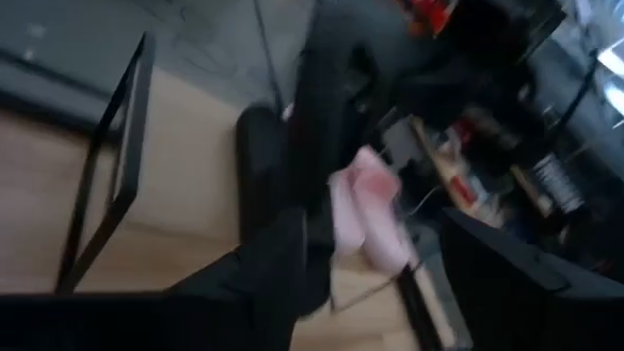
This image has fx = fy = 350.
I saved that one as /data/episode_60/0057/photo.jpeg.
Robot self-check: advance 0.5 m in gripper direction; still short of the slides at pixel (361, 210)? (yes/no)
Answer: no
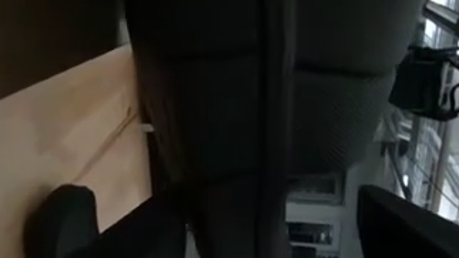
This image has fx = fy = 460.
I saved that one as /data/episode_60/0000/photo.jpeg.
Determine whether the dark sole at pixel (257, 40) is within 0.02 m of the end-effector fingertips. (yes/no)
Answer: no
